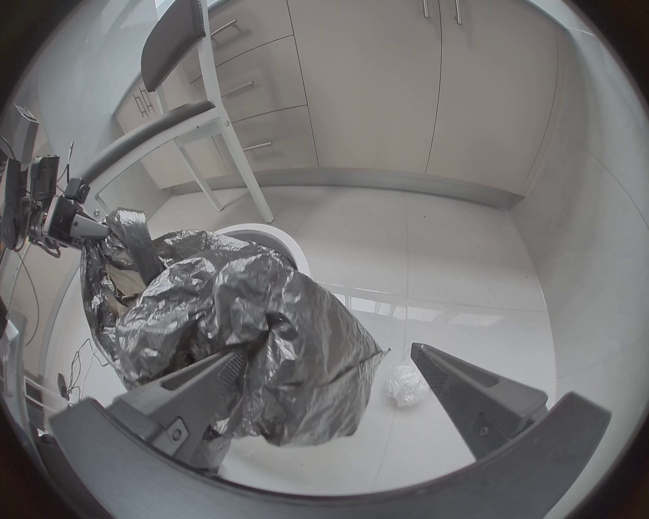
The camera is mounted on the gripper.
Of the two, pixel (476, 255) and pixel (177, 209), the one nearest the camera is pixel (476, 255).
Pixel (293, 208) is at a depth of 66 cm.
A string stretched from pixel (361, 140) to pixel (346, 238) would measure 32 cm.
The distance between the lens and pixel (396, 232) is 51 cm.
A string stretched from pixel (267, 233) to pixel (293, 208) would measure 47 cm.
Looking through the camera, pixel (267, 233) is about 22 cm away.
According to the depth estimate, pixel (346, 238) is 53 cm from the camera.
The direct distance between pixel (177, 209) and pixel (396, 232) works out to 124 cm.
